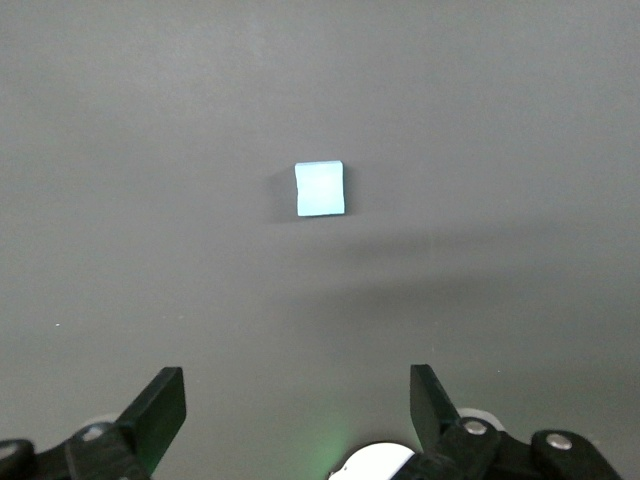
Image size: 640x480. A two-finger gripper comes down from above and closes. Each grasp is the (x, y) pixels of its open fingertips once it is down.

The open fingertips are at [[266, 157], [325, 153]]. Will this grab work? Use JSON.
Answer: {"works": false, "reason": "slips"}

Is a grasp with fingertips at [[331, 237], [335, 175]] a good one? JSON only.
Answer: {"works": false, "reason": "finger_hits_object"}

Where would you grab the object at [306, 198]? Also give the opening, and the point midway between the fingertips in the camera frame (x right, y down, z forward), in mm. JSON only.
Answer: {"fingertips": [[290, 188], [349, 185]], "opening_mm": 76, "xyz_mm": [-4, -75, 505]}

